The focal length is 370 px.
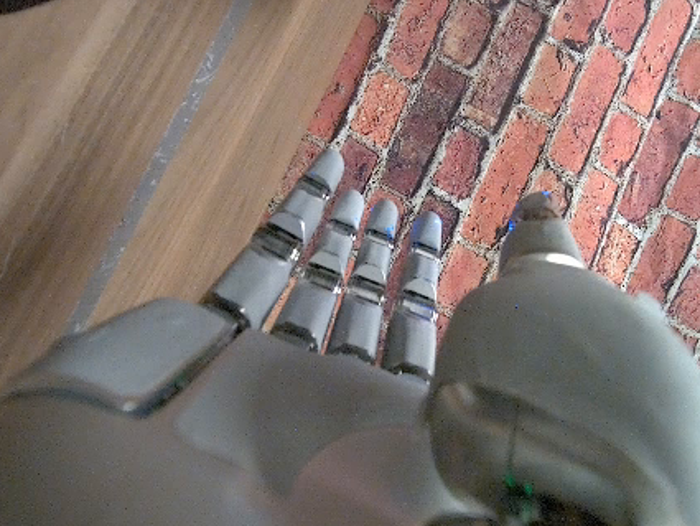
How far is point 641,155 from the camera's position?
1.711 ft

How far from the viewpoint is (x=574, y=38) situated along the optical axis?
0.519m

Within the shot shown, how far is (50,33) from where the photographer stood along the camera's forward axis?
15.5 cm

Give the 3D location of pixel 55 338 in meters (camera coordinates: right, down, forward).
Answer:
(-0.173, 0.042, 0.234)

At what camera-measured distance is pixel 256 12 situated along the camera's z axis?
0.280 meters

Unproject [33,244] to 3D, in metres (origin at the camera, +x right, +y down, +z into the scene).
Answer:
(-0.151, -0.008, 0.192)

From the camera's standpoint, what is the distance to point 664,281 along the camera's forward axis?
1.699 feet

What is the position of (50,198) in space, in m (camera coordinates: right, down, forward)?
(-0.141, -0.028, 0.189)

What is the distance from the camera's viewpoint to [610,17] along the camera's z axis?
521mm

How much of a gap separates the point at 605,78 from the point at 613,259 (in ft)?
0.825

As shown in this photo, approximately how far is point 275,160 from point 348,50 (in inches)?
8.00

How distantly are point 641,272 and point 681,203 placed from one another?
0.116 meters

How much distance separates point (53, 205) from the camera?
0.192m

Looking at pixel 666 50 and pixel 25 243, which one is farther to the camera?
pixel 666 50

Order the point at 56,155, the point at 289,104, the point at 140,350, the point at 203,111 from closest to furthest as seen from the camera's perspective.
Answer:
the point at 140,350 → the point at 56,155 → the point at 203,111 → the point at 289,104

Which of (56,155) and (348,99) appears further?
(348,99)

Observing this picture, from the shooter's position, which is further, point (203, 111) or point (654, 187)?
point (654, 187)

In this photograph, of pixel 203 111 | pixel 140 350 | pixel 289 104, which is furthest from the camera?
pixel 289 104

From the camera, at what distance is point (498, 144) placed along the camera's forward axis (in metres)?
0.521

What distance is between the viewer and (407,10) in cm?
53.4

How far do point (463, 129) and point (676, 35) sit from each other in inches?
14.29

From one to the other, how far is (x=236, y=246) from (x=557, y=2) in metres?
0.562

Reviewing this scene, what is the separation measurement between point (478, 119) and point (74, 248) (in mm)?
493
